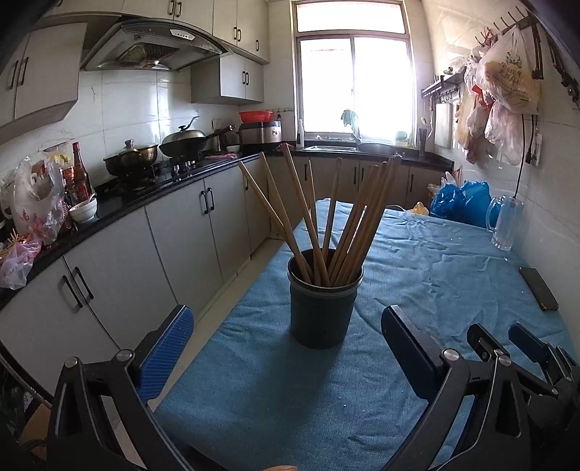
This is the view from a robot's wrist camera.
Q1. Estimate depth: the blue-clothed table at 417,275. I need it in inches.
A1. 14 in

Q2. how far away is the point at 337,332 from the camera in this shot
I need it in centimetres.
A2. 24 cm

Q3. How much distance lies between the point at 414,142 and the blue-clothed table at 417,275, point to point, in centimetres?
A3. 186 cm

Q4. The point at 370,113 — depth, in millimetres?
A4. 1720 mm

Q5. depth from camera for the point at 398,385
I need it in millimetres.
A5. 188 mm

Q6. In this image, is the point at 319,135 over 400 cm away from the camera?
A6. No

